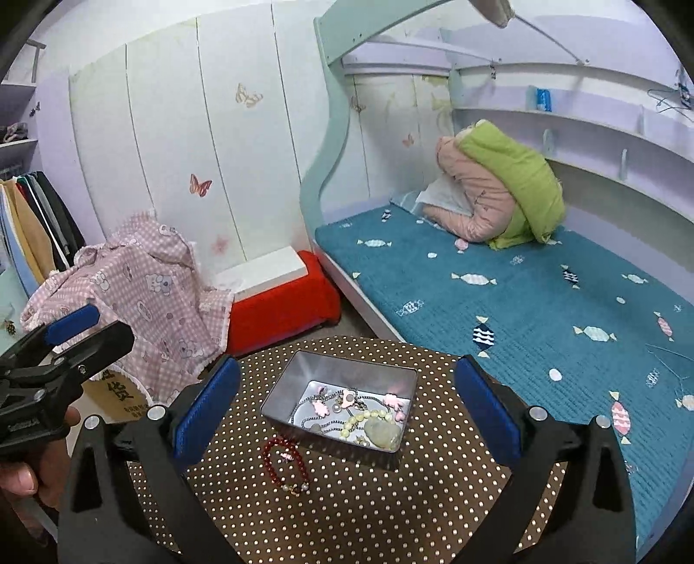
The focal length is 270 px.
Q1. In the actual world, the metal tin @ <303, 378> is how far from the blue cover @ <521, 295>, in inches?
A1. 31.9

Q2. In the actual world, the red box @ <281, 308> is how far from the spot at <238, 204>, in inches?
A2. 23.2

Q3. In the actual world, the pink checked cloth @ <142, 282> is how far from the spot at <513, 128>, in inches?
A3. 76.9

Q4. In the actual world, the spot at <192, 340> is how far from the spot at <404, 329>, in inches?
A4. 33.7

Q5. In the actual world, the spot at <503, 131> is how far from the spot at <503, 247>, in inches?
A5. 31.1

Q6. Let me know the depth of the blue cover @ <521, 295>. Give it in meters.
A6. 0.786

